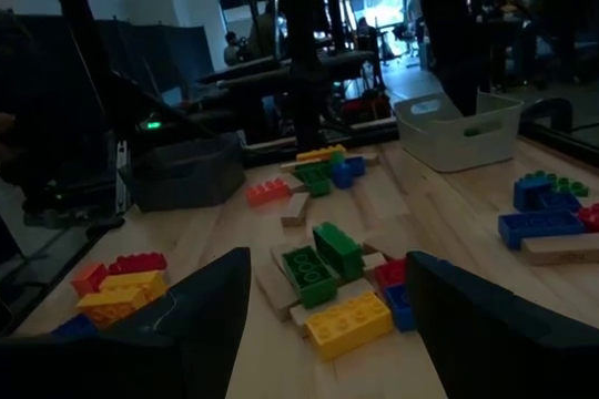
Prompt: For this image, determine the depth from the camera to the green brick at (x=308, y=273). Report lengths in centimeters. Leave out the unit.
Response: 32

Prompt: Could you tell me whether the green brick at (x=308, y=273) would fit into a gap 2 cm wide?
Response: no

